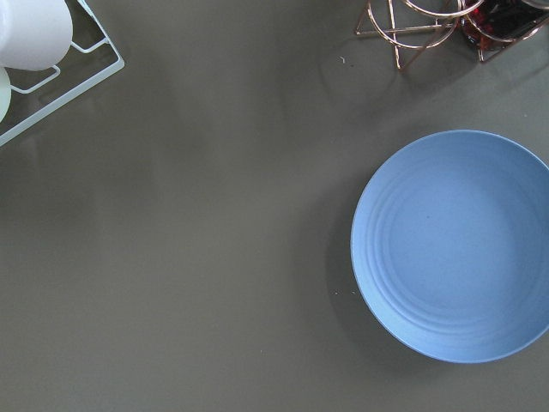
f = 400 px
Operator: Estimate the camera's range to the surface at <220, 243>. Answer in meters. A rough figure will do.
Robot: 0.41 m.
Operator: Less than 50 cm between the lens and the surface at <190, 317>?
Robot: Yes.
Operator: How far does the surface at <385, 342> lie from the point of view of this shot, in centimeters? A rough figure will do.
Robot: 41 cm.
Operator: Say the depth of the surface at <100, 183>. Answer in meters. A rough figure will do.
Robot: 0.40 m.
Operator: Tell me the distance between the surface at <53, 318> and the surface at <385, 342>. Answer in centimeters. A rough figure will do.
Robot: 34 cm.
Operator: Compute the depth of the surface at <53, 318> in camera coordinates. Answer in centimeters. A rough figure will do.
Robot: 40 cm.
